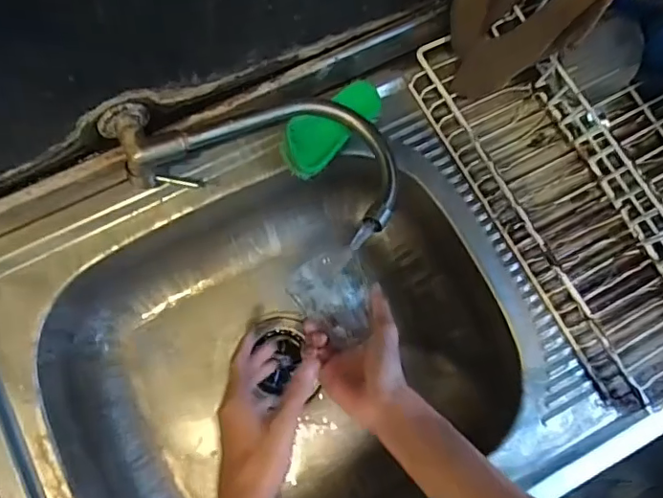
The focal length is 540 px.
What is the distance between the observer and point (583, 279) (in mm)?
580

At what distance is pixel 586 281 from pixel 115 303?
534 mm

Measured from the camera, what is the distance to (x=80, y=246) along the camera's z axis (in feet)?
1.852

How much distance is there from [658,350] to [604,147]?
0.726 ft

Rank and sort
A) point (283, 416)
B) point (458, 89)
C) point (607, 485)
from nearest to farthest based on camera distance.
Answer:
point (283, 416)
point (458, 89)
point (607, 485)

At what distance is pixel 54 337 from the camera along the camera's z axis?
0.588 m

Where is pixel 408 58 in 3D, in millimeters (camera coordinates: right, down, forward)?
(87, -217, 623)

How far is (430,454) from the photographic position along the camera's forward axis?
0.443 m

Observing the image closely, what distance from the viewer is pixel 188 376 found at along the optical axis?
67.0cm

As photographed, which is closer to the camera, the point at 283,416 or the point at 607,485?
the point at 283,416

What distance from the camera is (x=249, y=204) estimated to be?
2.257 ft

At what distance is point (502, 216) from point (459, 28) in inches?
7.96

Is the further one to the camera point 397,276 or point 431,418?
point 397,276

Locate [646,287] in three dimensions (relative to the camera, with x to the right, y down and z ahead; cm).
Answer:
(33.4, 4.1, 58.8)

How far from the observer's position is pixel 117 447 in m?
0.603

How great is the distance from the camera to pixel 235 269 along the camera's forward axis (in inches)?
27.45

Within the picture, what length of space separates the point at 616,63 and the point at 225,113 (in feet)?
1.374

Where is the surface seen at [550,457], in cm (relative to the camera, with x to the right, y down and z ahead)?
(21.9, 20.8, 55.0)

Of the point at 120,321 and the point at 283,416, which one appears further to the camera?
the point at 120,321

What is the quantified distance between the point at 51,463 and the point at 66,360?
117 millimetres

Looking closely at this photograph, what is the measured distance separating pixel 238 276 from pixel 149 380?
0.548 ft

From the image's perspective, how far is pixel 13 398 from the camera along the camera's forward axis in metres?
0.516

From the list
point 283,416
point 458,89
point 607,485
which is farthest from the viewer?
point 607,485
